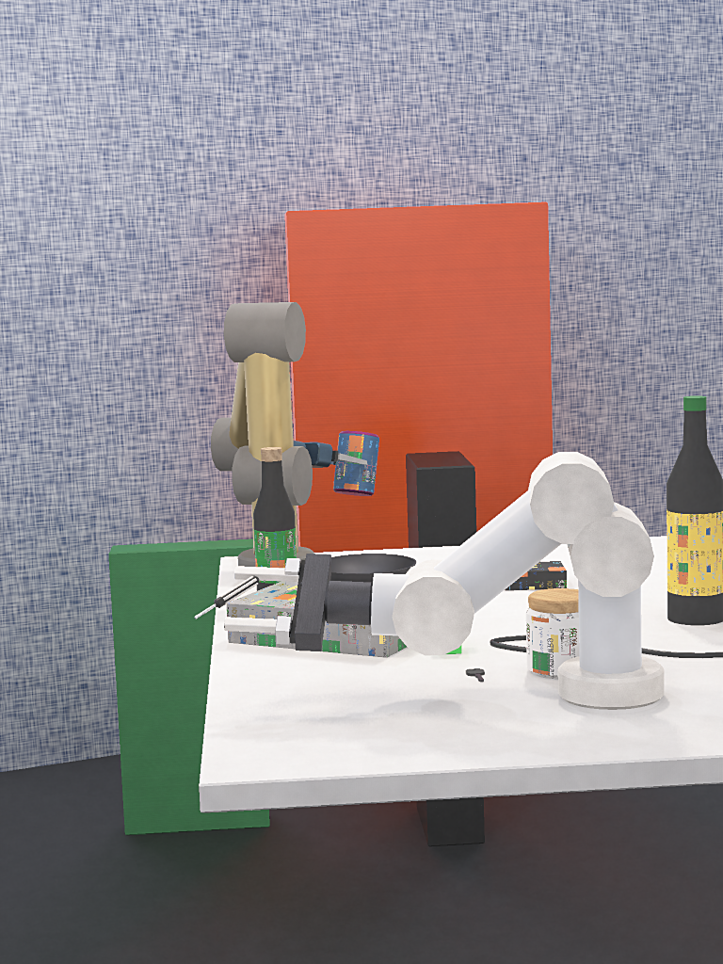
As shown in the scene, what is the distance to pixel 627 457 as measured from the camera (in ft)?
17.080

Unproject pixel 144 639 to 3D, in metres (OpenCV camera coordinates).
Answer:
(-0.523, 0.380, 3.983)

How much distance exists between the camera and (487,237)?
439.4 cm

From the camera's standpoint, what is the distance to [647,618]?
7.381 ft

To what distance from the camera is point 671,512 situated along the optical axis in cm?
219.8

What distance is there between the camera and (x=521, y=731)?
176.1 cm

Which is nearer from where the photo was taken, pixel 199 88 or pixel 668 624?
pixel 668 624

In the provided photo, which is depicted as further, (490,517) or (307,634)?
(490,517)

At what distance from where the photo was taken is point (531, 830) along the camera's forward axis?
13.081ft

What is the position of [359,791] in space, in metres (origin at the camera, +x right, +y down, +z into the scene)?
(-0.002, 0.306, 1.636)

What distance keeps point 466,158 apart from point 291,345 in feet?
8.143

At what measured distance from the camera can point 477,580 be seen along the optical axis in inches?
72.45

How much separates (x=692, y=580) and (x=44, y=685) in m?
2.780

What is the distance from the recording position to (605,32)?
499.5 cm

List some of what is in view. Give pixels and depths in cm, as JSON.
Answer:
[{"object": "box", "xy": [542, 577], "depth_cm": 244.9}, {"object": "jar", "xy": [552, 630], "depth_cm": 194.6}]

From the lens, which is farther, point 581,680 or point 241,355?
point 241,355

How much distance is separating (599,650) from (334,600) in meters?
0.301

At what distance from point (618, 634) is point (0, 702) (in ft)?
9.973
